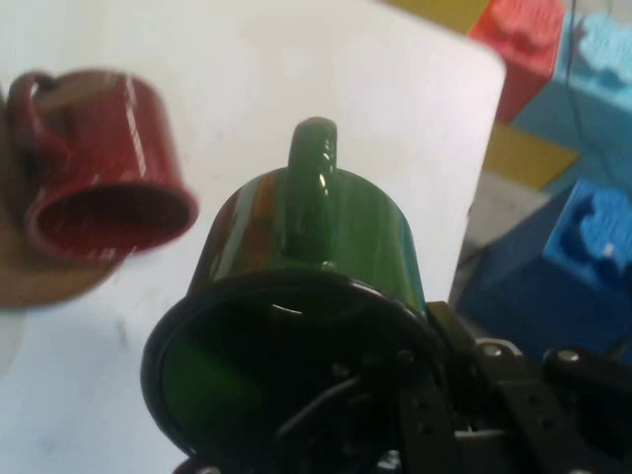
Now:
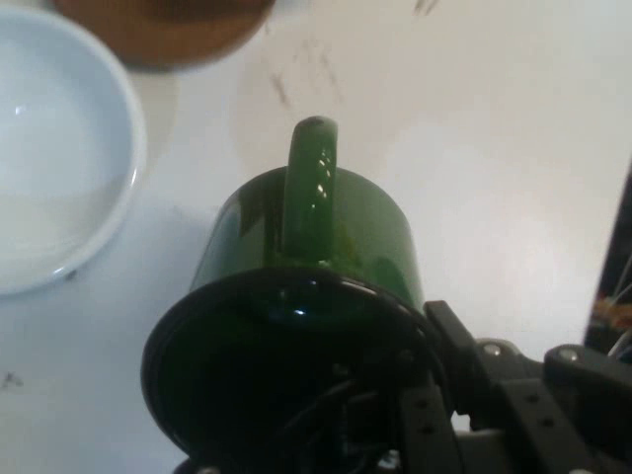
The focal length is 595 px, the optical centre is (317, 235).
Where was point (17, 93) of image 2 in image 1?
out of view
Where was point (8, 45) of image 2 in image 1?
out of view
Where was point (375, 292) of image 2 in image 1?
moved
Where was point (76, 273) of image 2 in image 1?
out of view
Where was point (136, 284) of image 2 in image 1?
out of view
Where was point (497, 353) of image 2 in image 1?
on the gripper
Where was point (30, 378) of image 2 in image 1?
out of view
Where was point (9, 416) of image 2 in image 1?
out of view
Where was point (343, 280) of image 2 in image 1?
moved
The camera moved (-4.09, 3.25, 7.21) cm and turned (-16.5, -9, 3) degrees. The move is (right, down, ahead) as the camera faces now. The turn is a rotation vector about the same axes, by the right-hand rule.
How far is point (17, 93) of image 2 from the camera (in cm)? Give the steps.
Match in image 1: out of view, so can't triangulate
Depth ≈ 34.3 cm
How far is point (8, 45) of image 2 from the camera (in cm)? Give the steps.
Match in image 1: out of view, so can't triangulate
Depth ≈ 31.9 cm
